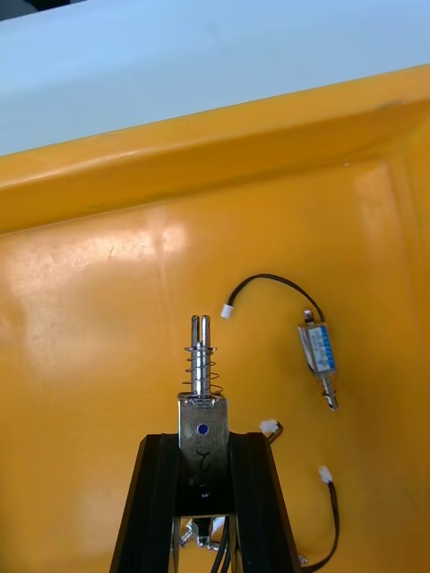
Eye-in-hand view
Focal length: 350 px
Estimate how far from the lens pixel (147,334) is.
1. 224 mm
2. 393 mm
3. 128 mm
1
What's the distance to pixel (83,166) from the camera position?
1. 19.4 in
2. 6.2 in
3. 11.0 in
2
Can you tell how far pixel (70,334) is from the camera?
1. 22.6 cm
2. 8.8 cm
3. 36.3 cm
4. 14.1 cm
1
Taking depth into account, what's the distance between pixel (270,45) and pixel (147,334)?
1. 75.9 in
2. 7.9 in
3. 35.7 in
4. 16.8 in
2
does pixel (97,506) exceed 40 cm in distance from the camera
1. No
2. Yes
1
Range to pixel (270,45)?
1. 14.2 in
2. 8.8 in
2
